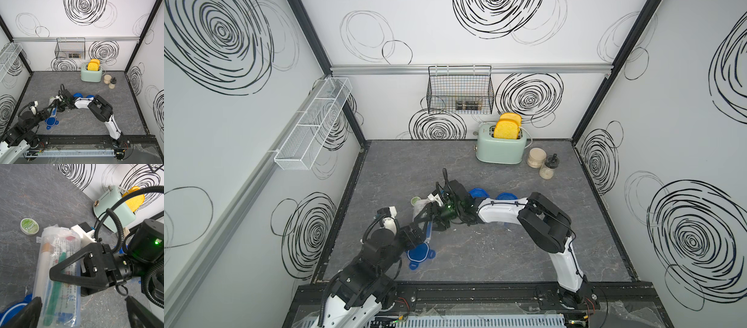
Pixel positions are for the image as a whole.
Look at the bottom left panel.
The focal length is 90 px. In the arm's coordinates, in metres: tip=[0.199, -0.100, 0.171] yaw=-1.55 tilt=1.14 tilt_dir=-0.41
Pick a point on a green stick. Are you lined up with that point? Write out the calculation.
Green stick: at (56, 283)
Going straight down, the gripper lands at: (63, 299)
Error right in the image ≈ -0.011 m
Error up in the image ≈ 0.018 m
Image right, in the arm's axes = (cos(yaw), sin(yaw)) = (cos(-1.55), sin(-1.55)) = (0.021, -1.000)
Image up, in the arm's axes = (-sin(yaw), cos(yaw)) = (1.000, 0.021)
Move = error right × image right + error up × image up = -0.011 × (0.021, -1.000) + 0.018 × (1.000, 0.021) = (0.018, 0.011) m
New position = tip + move = (0.199, -0.100) + (0.018, 0.011) = (0.217, -0.089) m
Distance to move = √(0.018² + 0.011²) = 0.021 m
Lined up (within 0.02 m)? 0.021 ≥ 0.02, so no
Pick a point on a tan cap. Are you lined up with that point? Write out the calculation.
Tan cap: at (46, 247)
Going straight down, the gripper lands at: (63, 299)
Error right in the image ≈ -0.026 m
Error up in the image ≈ 0.073 m
Image right, in the arm's axes = (cos(yaw), sin(yaw)) = (cos(-1.55), sin(-1.55)) = (0.021, -1.000)
Image up, in the arm's axes = (-sin(yaw), cos(yaw)) = (1.000, 0.021)
Move = error right × image right + error up × image up = -0.026 × (0.021, -1.000) + 0.073 × (1.000, 0.021) = (0.072, 0.028) m
New position = tip + move = (0.199, -0.100) + (0.072, 0.028) = (0.271, -0.072) m
Distance to move = √(0.072² + 0.028²) = 0.077 m
Lined up (within 0.02 m)? 0.077 ≥ 0.02, so no
